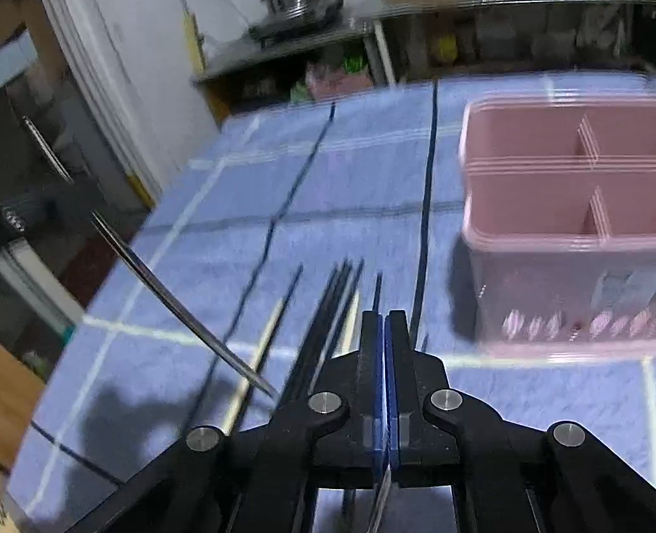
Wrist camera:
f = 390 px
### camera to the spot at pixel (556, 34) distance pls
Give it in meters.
Roughly 1.114 m

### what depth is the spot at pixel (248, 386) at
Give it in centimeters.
Roughly 29.3 cm

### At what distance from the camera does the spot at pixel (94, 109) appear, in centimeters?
Roughly 118.5 cm

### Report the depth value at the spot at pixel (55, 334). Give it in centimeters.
Roughly 95.9 cm

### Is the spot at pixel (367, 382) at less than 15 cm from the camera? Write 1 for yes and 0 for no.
1

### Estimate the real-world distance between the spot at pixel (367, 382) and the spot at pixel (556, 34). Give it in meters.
Roughly 1.607 m

